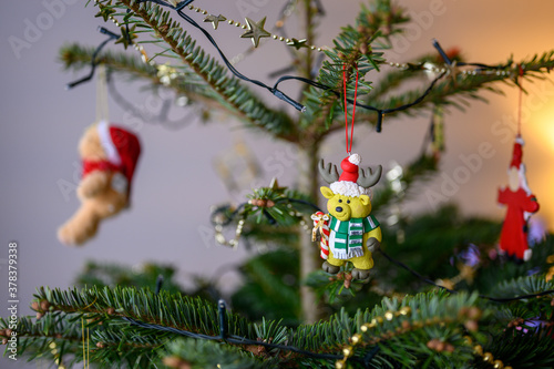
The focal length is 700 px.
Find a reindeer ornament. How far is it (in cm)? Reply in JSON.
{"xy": [348, 217], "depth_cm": 43.2}
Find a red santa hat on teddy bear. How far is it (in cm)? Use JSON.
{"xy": [120, 149], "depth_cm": 62.0}
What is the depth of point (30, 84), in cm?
82.7
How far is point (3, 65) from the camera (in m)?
0.794
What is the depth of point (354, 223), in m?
0.434
